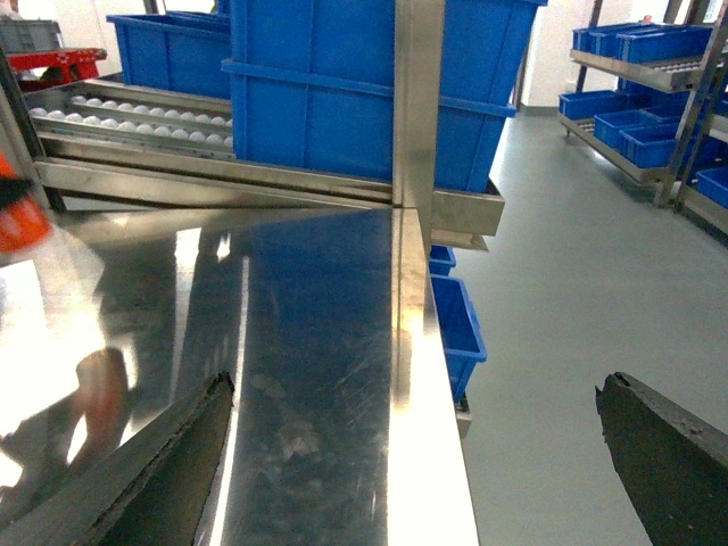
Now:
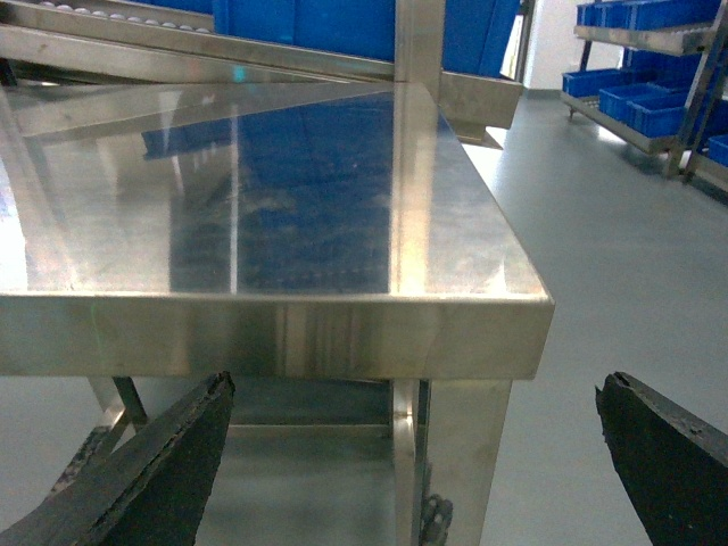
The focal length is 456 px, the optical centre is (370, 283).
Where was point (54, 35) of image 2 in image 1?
[97, 169]
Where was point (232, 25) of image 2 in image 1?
[250, 146]
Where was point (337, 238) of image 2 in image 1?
[349, 479]
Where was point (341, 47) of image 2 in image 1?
[346, 165]
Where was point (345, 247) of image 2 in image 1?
[355, 492]
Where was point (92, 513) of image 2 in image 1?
on the gripper
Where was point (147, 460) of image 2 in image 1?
on the gripper
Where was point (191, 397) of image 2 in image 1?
on the gripper
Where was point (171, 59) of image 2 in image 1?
[197, 187]
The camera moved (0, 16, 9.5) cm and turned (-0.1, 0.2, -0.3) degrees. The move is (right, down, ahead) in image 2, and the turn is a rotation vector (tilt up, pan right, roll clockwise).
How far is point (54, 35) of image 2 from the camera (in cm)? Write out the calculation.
Same point in image 1: (97, 169)
Lens distortion: small
Corrected for the turn = (97, 169) rotated by (0.1, -0.2, 0.3) degrees = (95, 166)
Parallax in y = 166 − 35 = 131 px
Pixels from centre = 166 − 283 = -117 px
Depth = (focal length × move down − pixels from centre × move ahead) / parallax = (456 × 16 − (-117) × 9.5) / 131 = (7296 − (-1111.5)) / 131 = 8407.5 / 131 = 64.2 cm
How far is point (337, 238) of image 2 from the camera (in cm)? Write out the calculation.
Same point in image 1: (349, 479)
Lens distortion: small
Corrected for the turn = (349, 479) rotated by (0.1, -0.2, 0.3) degrees = (346, 478)
Parallax in y = 478 − 238 = 240 px
Pixels from centre = 478 − 283 = 195 px
Depth = (focal length × move down − pixels from centre × move ahead) / parallax = (456 × 16 − 195 × 9.5) / 240 = (7296 − 1852.5) / 240 = 5443.5 / 240 = 22.7 cm
